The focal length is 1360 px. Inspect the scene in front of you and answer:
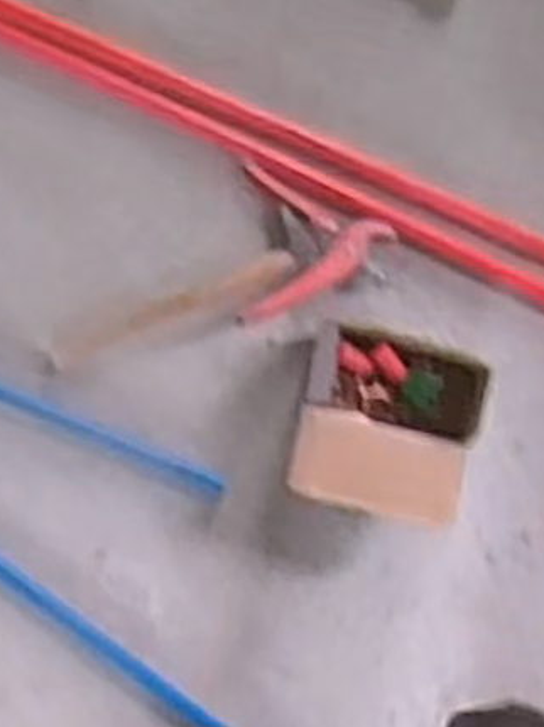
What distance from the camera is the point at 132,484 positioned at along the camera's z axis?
146.3 centimetres

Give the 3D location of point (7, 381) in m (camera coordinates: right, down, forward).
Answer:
(-0.281, 0.020, 1.466)

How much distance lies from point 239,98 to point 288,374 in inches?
12.93

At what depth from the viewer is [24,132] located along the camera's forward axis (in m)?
1.52

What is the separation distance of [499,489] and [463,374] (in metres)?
0.14

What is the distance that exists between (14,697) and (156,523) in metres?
0.24

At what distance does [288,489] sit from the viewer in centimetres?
144.0

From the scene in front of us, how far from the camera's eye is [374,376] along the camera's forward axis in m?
1.48

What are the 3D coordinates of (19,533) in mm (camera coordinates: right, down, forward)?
(-269, 181, 1450)

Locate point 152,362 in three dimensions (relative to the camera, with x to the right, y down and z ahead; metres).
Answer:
(-0.128, 0.000, 1.482)

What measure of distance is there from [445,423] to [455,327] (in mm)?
128

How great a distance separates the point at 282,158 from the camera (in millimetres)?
1551

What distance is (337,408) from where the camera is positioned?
1443 millimetres

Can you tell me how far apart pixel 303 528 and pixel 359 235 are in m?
0.33

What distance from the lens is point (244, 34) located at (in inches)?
62.79

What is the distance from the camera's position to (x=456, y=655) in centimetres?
146.4

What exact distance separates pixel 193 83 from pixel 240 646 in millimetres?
630

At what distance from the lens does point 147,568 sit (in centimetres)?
144.8
